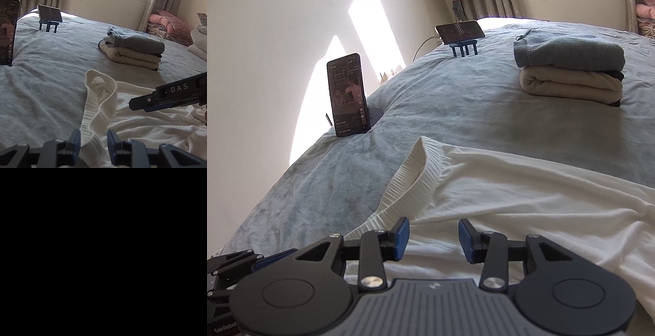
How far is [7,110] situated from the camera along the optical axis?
7.84 inches

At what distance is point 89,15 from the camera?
8.150 feet

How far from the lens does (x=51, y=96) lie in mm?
270

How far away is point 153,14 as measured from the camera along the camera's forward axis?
8.315 ft

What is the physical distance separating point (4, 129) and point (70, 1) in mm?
2539

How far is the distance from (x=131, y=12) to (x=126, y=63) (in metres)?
2.36

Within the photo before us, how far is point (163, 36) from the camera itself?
7.363ft

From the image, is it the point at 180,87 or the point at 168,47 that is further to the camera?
the point at 168,47

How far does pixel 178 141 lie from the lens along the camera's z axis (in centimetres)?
21.5

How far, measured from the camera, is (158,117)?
0.891 feet

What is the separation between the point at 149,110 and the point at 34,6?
246.8 centimetres

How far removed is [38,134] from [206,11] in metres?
2.75

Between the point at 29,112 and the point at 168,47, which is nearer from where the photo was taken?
the point at 29,112

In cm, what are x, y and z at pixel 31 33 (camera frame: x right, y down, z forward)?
(-27.2, -19.6, 59.3)

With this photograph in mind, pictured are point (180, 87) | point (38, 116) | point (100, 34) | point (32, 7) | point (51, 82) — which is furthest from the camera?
point (32, 7)

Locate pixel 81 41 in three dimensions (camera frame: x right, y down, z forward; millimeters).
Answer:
(-87, -170, 668)

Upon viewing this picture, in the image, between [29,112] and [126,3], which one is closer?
[29,112]

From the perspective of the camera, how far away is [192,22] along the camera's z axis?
7.745ft

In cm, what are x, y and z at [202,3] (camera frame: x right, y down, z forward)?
(156.1, -127.8, 212.0)

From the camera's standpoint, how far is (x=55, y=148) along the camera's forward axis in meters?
0.09

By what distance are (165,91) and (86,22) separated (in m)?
1.28

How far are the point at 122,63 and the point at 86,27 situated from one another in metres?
0.63

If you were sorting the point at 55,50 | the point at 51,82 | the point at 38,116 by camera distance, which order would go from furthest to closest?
the point at 55,50 > the point at 51,82 > the point at 38,116
